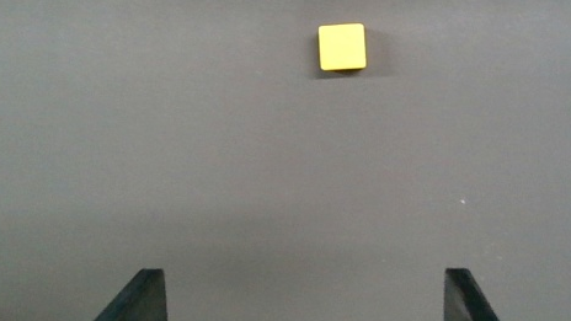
(1) 8 centimetres: is the block at pixel 341,42 wider than that? Write 1 for yes and 0 for no.
Solution: 0
